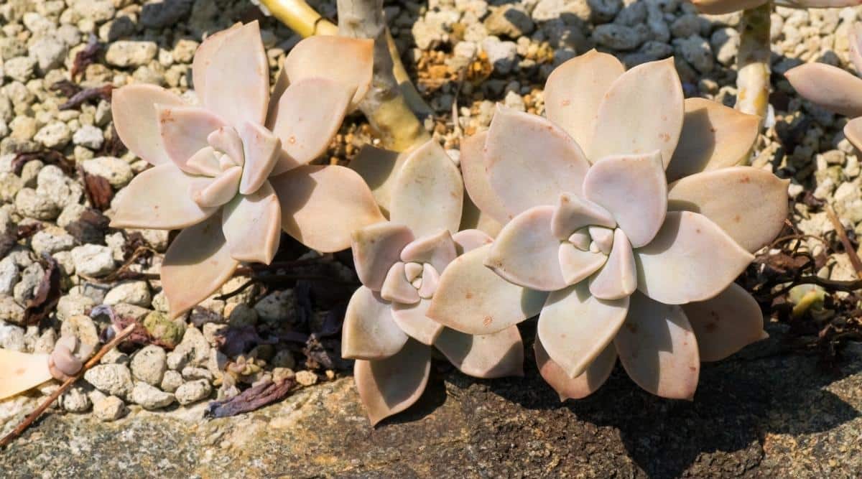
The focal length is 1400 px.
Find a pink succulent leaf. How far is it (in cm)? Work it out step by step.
Pixel: (736, 202)
Endpoints: (669, 185), (786, 215)
Apparent size = sqrt((786 - 669)^2 + (215 - 185)^2) = 121 px
Real size ≈ 3.4 cm
Depth = focal length * real size / apparent size = 1400 * 3.4 / 121 = 39.3 cm
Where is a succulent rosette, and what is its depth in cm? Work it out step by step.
Pixel: (616, 229)
Endpoints: (564, 397), (668, 59)
Apparent size = sqrt((668 - 564)^2 + (397 - 59)^2) = 354 px
Real size ≈ 10.1 cm
Depth = focal length * real size / apparent size = 1400 * 10.1 / 354 = 39.9 cm
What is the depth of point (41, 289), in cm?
50.2
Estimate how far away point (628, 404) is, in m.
0.441
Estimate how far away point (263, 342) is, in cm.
48.3
